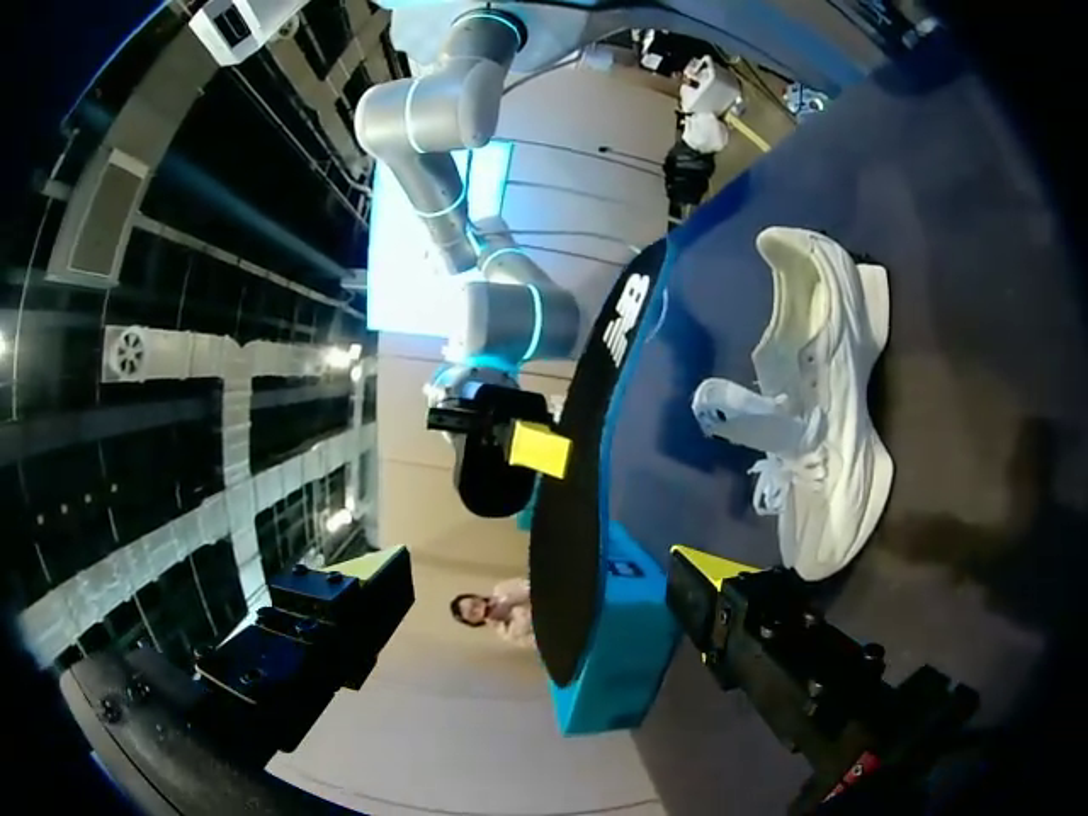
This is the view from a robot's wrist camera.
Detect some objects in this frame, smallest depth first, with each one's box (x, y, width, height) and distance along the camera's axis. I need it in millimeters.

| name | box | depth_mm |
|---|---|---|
| white sneaker | [692, 228, 202, 352] | 192 |
| teal box | [551, 524, 129, 212] | 421 |
| white plastic bag | [682, 114, 47, 39] | 1529 |
| black bag | [663, 139, 53, 67] | 1776 |

